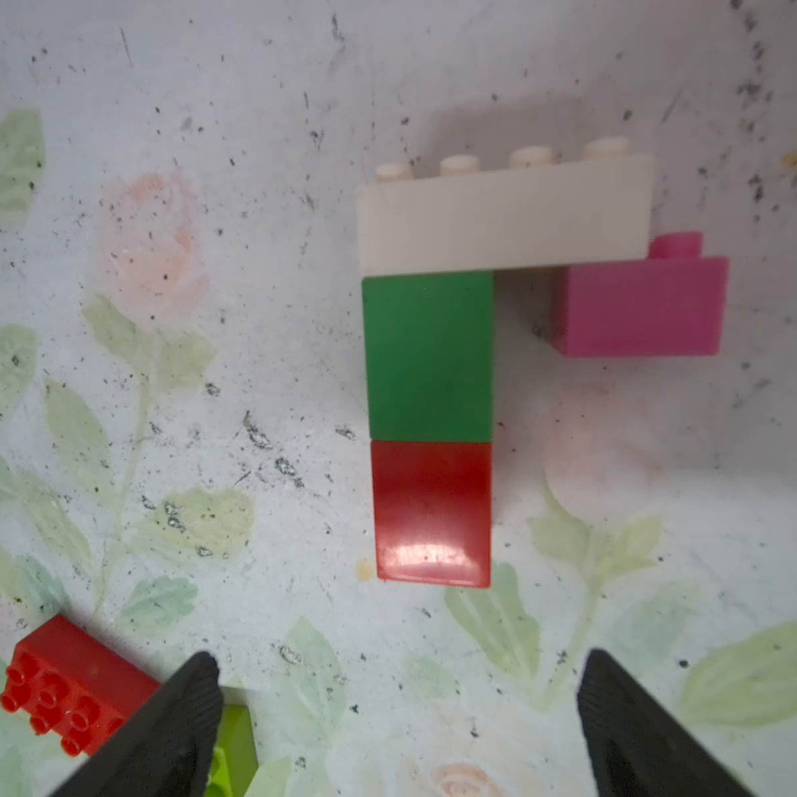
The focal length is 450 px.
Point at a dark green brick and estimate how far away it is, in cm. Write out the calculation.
Pixel: (426, 313)
Edges: (366, 356), (492, 356)
Size in pixels = 492 - 366 = 126 px
Real size ~ 3.1 cm
Distance from the camera = focal length * real size / size in pixels = 450 * 3.1 / 126 = 11.1 cm
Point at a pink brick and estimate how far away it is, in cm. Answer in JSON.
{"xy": [633, 308], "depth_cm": 9.7}
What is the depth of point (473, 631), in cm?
15.9
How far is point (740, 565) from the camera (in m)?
0.135
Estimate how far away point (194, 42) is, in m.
0.134
